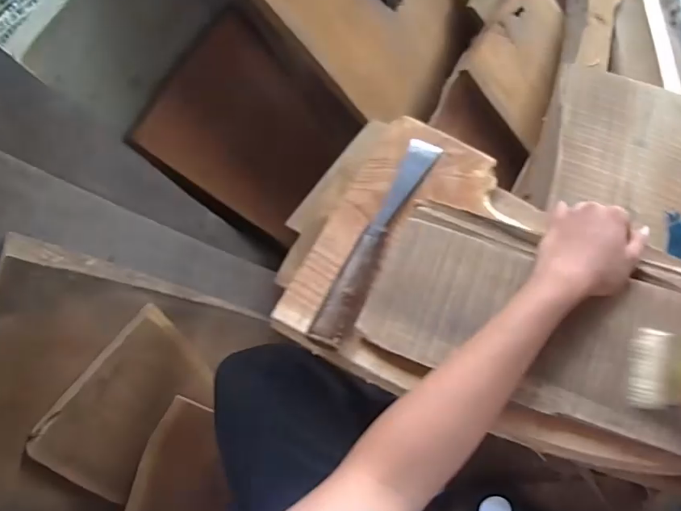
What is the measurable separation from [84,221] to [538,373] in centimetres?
52.5

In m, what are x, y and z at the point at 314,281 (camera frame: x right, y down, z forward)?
(-0.028, 0.028, 0.535)

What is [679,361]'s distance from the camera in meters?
0.365

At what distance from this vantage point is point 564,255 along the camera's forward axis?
0.417 m

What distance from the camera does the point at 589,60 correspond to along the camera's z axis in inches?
34.84

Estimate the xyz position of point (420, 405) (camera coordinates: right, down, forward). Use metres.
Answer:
(0.060, 0.117, 0.371)

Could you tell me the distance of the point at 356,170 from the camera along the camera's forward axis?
1.940 ft

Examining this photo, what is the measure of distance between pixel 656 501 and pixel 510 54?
2.618 ft

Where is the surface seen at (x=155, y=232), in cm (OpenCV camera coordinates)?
(-25.7, -3.2, 65.4)

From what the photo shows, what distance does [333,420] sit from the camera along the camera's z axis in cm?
55.8

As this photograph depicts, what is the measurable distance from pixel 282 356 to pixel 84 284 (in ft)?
0.840

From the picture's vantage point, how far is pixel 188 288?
2.214ft

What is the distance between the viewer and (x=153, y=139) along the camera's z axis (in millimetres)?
618

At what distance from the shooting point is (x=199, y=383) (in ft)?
2.279

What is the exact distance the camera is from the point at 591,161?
70.5 centimetres
